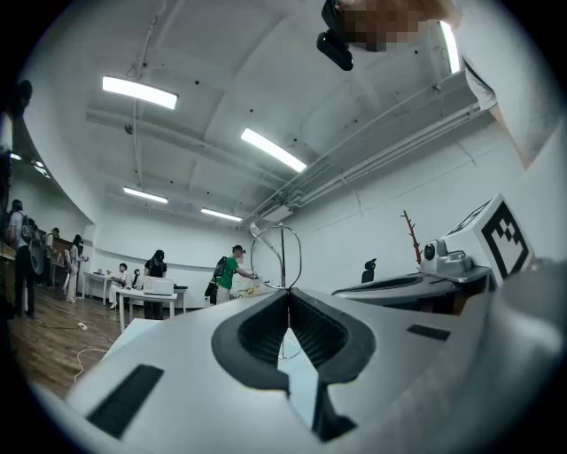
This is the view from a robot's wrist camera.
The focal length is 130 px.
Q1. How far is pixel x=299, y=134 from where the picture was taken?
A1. 2.55m

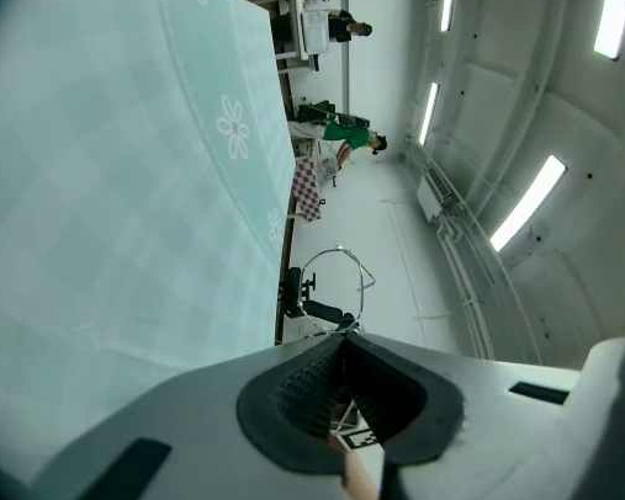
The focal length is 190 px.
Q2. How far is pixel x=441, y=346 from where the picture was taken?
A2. 2.14m

